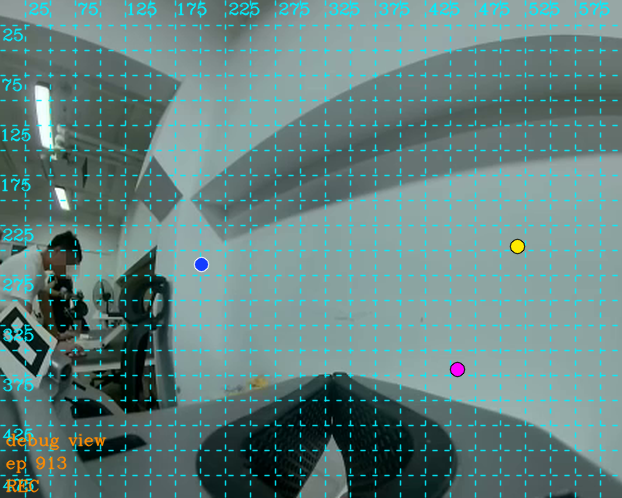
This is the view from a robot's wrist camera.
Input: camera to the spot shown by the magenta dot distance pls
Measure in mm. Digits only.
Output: 294
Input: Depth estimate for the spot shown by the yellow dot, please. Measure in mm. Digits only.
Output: 271
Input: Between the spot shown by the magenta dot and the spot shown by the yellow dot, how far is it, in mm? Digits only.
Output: 247
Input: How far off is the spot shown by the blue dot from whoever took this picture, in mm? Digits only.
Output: 783
